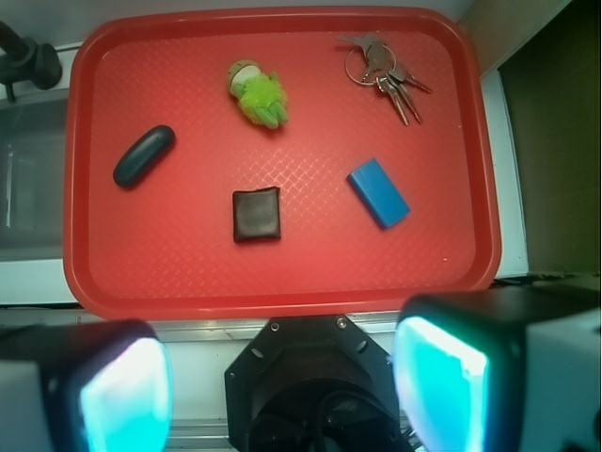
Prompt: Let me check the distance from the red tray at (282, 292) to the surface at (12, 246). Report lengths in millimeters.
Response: Just about 275 millimeters.

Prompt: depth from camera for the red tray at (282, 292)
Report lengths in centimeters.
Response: About 28.5 centimeters from the camera.

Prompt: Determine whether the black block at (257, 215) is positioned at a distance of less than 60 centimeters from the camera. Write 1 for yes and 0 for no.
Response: 1

